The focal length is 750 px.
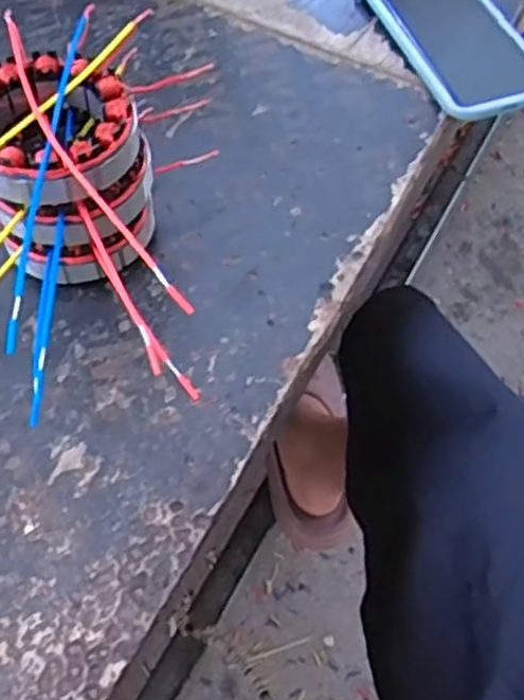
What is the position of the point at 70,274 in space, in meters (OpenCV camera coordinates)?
(-0.107, -0.042, 0.413)

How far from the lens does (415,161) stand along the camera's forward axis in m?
0.476

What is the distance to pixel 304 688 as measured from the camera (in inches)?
33.05

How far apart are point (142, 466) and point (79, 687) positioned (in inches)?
4.01

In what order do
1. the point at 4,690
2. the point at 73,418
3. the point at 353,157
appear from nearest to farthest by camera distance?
the point at 4,690 < the point at 73,418 < the point at 353,157

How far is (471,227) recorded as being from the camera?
1150mm

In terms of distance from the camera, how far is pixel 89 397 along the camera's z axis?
0.392 meters

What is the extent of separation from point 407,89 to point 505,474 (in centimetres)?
28.1

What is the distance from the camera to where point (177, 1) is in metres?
0.554

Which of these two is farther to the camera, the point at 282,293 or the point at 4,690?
the point at 282,293

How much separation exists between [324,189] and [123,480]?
0.717 feet

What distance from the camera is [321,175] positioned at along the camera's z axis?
472 millimetres

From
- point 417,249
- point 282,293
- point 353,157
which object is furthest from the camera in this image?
point 417,249

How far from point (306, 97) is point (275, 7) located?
9.6 cm

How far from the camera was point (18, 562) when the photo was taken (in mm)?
349

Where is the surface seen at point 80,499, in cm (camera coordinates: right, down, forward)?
(-8.8, 7.3, 36.4)

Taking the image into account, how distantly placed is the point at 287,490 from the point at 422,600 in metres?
0.306

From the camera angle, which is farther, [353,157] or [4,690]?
[353,157]

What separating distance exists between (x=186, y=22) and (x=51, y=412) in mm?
317

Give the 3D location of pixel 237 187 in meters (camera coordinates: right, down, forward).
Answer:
(-0.015, -0.102, 0.466)

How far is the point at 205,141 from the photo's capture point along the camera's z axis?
485 millimetres

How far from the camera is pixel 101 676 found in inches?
12.82

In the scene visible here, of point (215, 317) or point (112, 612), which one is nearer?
point (112, 612)
